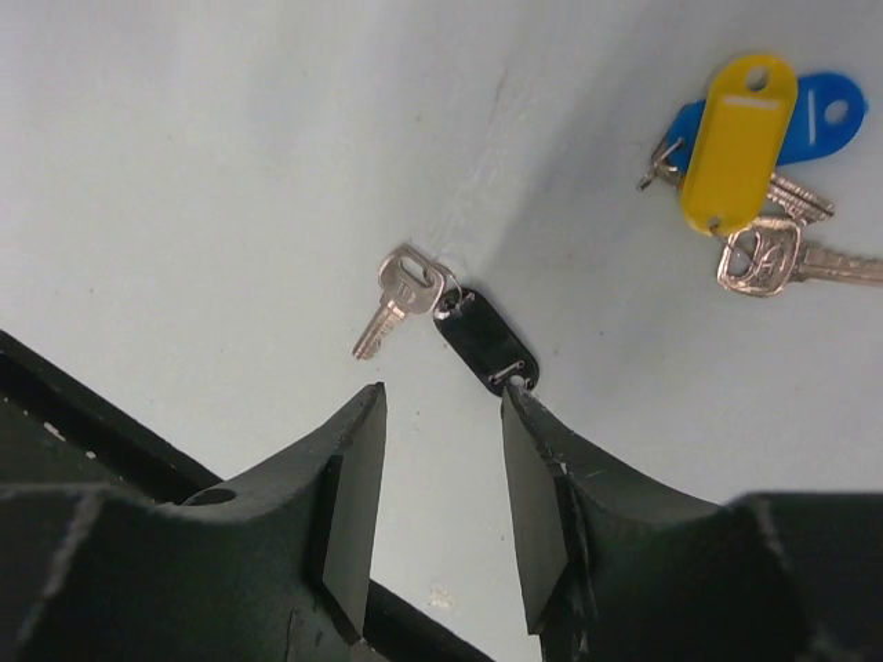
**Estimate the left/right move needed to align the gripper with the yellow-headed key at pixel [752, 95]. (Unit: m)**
right by 0.08 m

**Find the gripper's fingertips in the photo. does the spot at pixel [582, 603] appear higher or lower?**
lower

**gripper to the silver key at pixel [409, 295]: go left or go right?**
left

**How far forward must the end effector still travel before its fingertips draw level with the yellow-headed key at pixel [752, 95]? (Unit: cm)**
6 cm

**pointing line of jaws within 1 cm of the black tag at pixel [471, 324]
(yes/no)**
no

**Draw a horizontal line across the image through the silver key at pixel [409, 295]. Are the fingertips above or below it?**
below

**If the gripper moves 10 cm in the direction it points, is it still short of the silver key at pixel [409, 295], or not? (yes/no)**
no

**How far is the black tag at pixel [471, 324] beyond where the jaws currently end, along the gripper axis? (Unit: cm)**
5 cm

